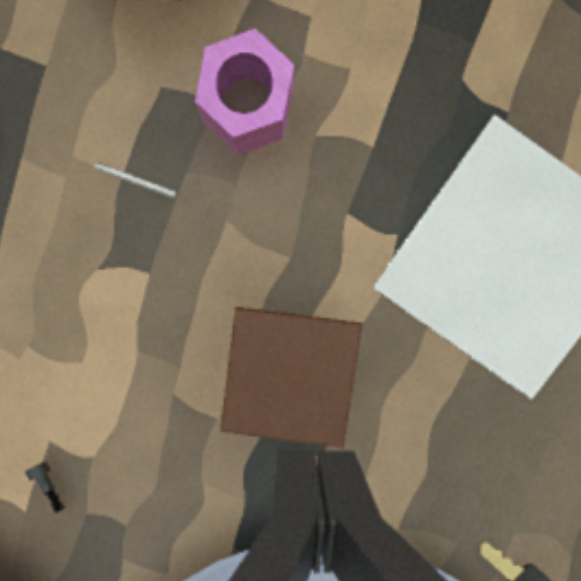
How far does the nut located at (x=233, y=69) lie from the point of view of this shot? Give it in cm.
Answer: 25.3
How far is the tile located at (x=514, y=257) from where the picture was taken? Give it in cm.
Answer: 25.1
Give me the range from the camera to the surface at (x=457, y=185). Give it in cm.
Answer: 25.5
